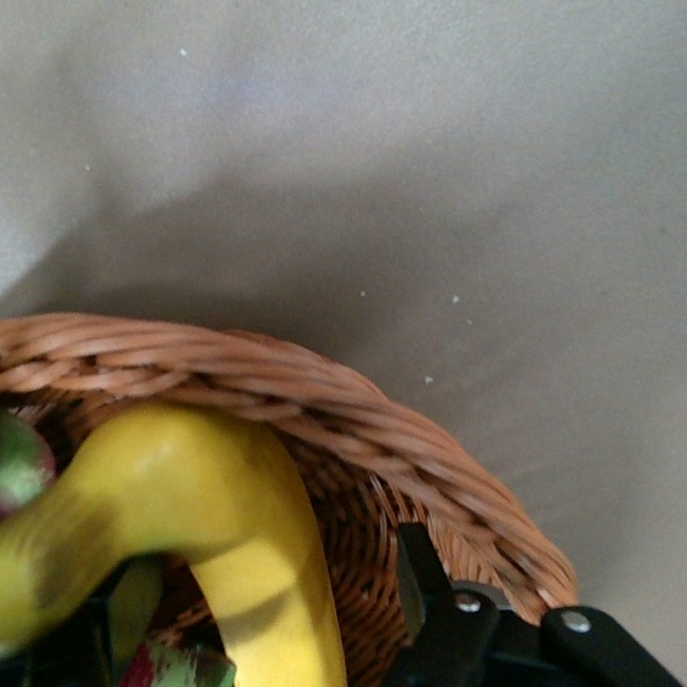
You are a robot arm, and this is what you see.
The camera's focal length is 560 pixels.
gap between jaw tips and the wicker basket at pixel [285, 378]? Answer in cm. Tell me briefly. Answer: Straight-line range from the fingertips to the wicker basket at pixel [285, 378]: 7.2 centimeters.
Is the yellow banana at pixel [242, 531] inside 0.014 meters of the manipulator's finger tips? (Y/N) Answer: N
